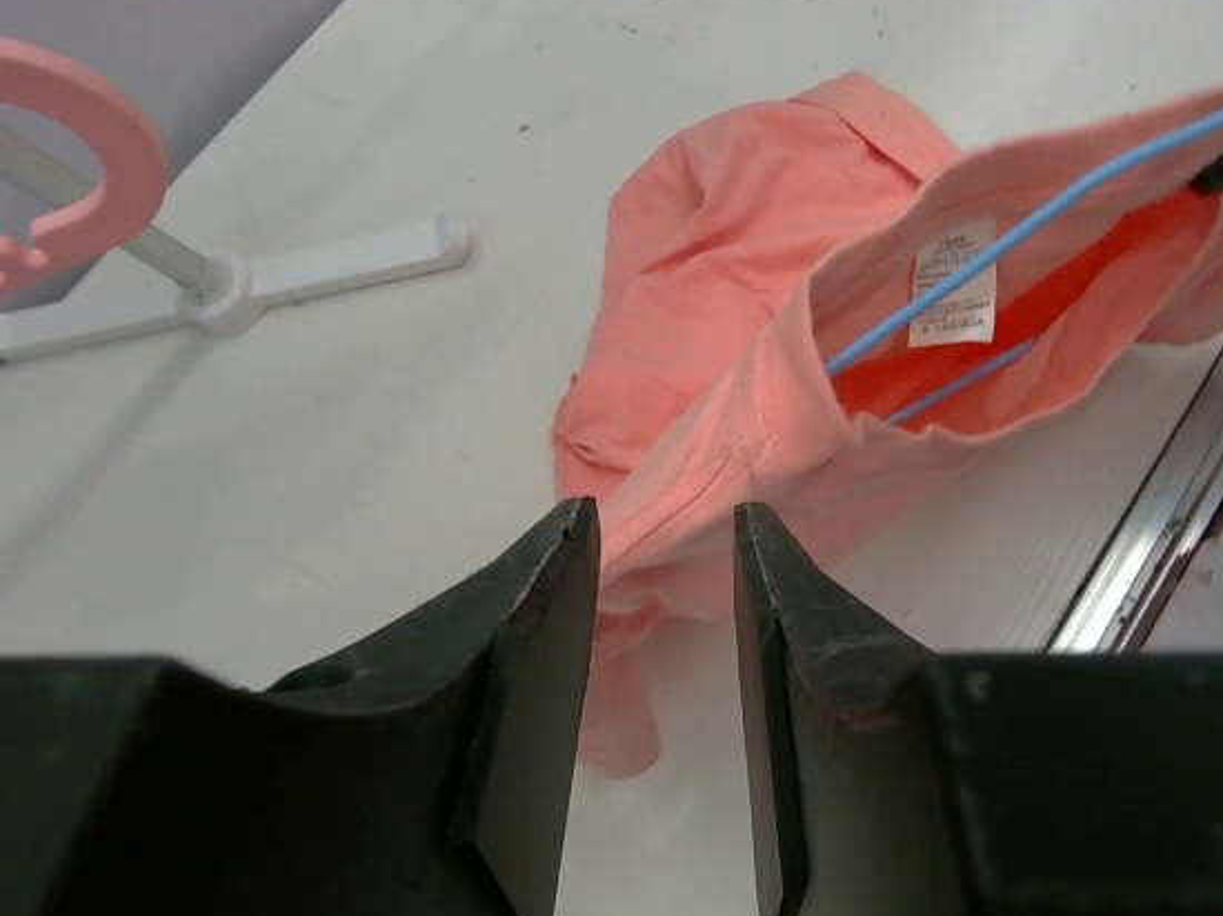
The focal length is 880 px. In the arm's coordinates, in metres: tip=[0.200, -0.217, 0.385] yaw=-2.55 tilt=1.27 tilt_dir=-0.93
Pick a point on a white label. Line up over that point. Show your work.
White label: pixel (961, 319)
Going straight down, the gripper lands at: (779, 693)
Offset right in the image ~ 0.070 m
Offset up in the image ~ 0.081 m
Image right, in the arm's axes = (cos(yaw), sin(yaw)) = (cos(-2.55), sin(-2.55)) = (-0.830, -0.558)
Image up, in the arm's axes = (-sin(yaw), cos(yaw)) = (0.558, -0.830)
Move = offset right * image right + offset up * image up = 0.070 * (-0.830, -0.558) + 0.081 * (0.558, -0.830) = (-0.013, -0.106) m
New position = tip + move = (0.200, -0.217) + (-0.013, -0.106) = (0.187, -0.323) m
Length of the move = sqrt((-0.013)**2 + (-0.106)**2) = 0.107 m
Lined up before the move (within 0.02 m)? 0.107 >= 0.02, so no
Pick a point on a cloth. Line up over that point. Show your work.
Cloth: pixel (768, 234)
Going straight down, the gripper lands at: (779, 693)
Offset right in the image ~ 0.002 m
Offset up in the image ~ 0.283 m
Image right, in the arm's axes = (cos(yaw), sin(yaw)) = (cos(-2.55), sin(-2.55)) = (-0.830, -0.558)
Image up, in the arm's axes = (-sin(yaw), cos(yaw)) = (0.558, -0.830)
Move = offset right * image right + offset up * image up = 0.002 * (-0.830, -0.558) + 0.283 * (0.558, -0.830) = (0.156, -0.236) m
New position = tip + move = (0.200, -0.217) + (0.156, -0.236) = (0.356, -0.453) m
Length of the move = sqrt(0.156**2 + (-0.236)**2) = 0.283 m
Lined up before the move (within 0.02 m)? 0.283 >= 0.02, so no
